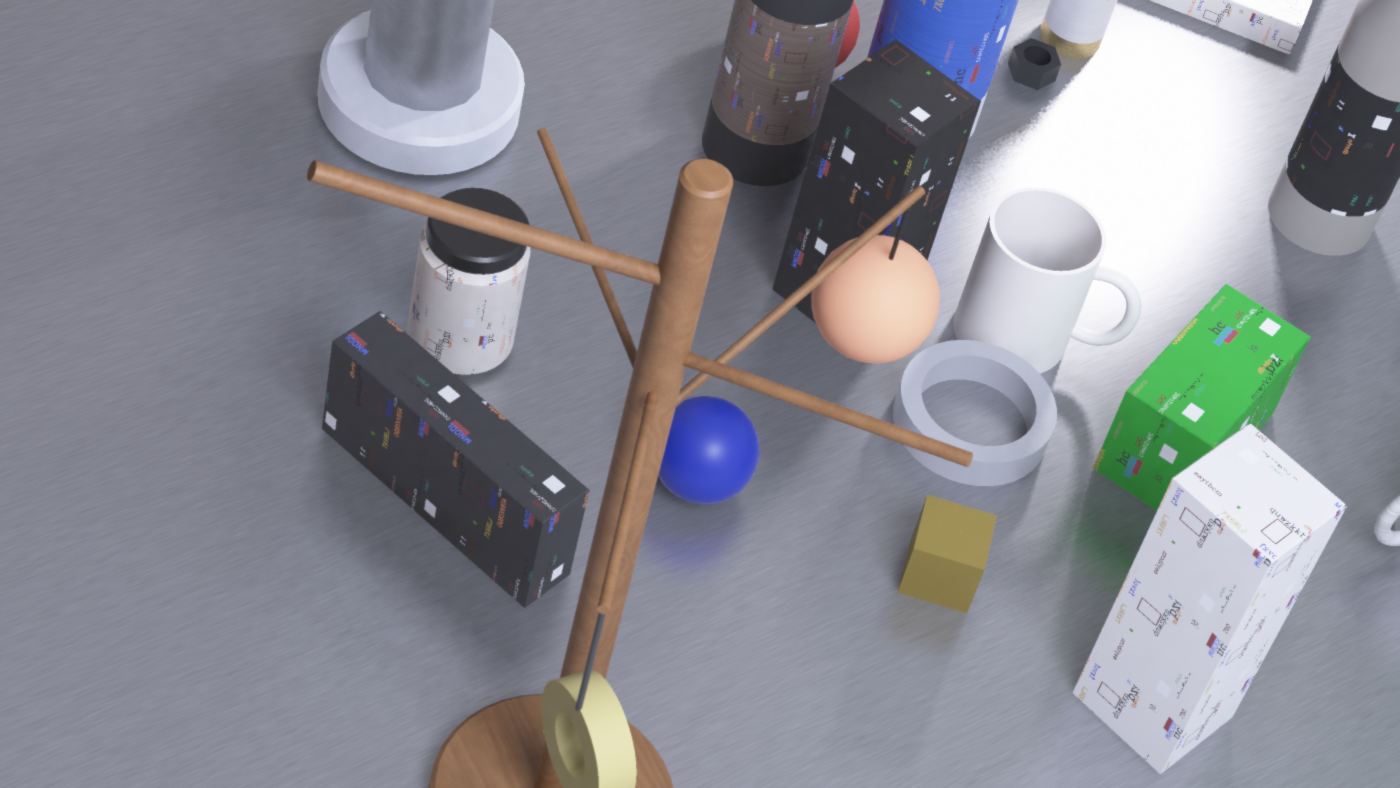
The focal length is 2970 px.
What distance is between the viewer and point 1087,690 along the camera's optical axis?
5.854ft

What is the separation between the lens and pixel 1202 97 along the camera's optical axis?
7.127ft

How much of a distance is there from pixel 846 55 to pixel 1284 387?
1.284ft

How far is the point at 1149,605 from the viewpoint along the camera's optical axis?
170.5 cm

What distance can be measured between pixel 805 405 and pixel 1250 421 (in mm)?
630

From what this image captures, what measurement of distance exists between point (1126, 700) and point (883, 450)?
242 mm

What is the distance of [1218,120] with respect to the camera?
215.9 cm

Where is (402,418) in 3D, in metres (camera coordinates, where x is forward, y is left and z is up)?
(1.755, 0.176, -0.014)

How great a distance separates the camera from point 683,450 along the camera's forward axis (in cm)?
179.7

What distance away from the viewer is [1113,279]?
1.913 metres

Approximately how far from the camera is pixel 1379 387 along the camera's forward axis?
2011 millimetres

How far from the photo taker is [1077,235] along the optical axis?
1946 mm

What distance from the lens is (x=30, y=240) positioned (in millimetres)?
1888

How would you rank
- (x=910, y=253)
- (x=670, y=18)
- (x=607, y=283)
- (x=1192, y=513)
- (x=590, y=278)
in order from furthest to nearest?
(x=670, y=18), (x=590, y=278), (x=1192, y=513), (x=910, y=253), (x=607, y=283)

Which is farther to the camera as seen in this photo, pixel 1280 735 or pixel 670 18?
pixel 670 18

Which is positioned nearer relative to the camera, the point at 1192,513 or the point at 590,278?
the point at 1192,513

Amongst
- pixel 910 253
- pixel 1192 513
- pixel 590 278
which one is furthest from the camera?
pixel 590 278

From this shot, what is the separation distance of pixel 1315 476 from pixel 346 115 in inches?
26.82

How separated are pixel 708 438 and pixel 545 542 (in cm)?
13.2

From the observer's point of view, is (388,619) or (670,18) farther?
(670,18)

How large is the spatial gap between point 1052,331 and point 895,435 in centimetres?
60.7

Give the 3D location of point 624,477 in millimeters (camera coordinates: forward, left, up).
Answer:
(1440, 37, -41)

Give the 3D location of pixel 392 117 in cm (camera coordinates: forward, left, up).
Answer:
(196.6, 20.4, 18.3)
